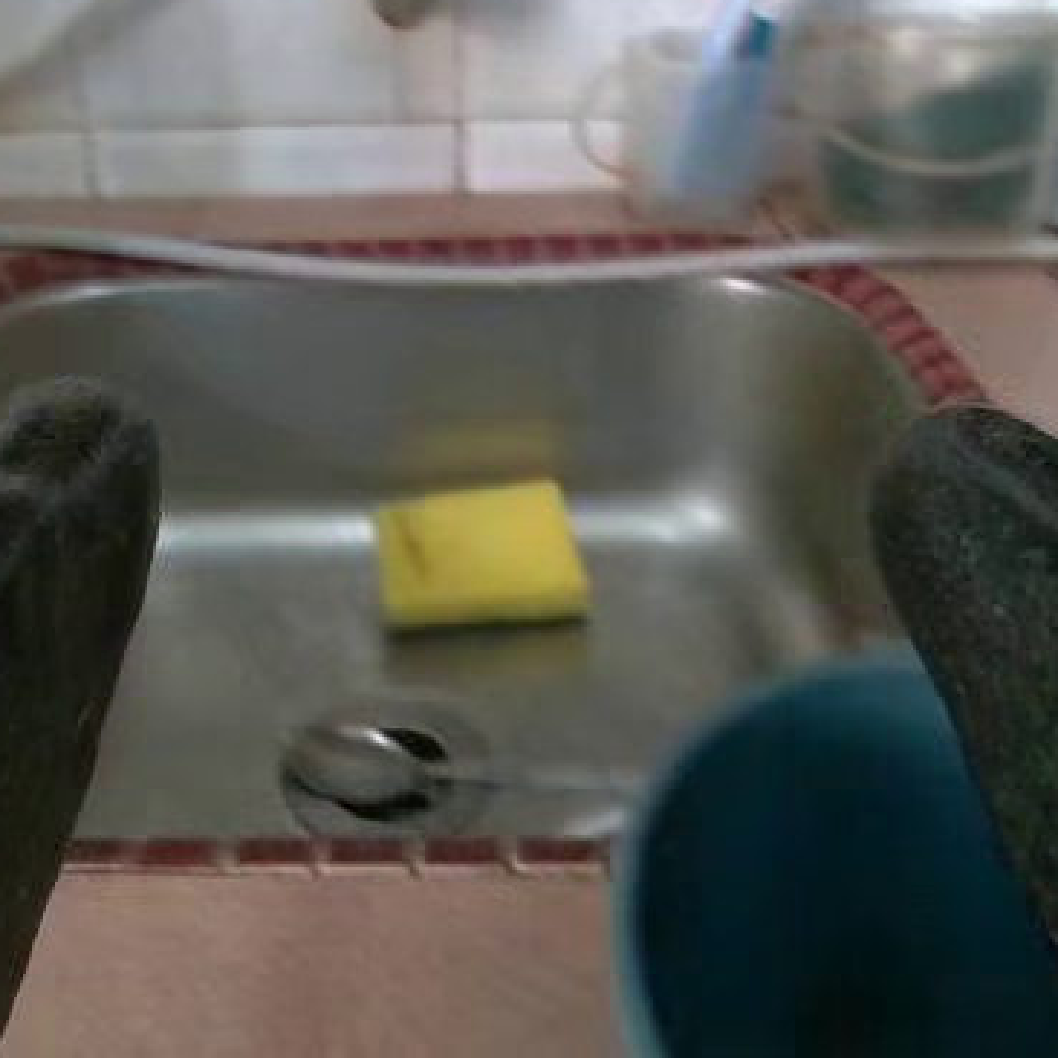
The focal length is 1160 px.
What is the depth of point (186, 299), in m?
0.532
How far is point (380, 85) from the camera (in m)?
0.577
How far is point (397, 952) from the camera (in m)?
0.216
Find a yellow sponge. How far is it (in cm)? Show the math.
Location: (487, 553)
Opposite edges: (383, 571), (575, 547)
Span in pixels = √((575 - 383)² + (571 - 547)²) = 193 px
Actual span ≈ 9.1 cm
Depth = focal length × actual span / span in pixels = 1160 × 9.1 / 193 = 54.7 cm
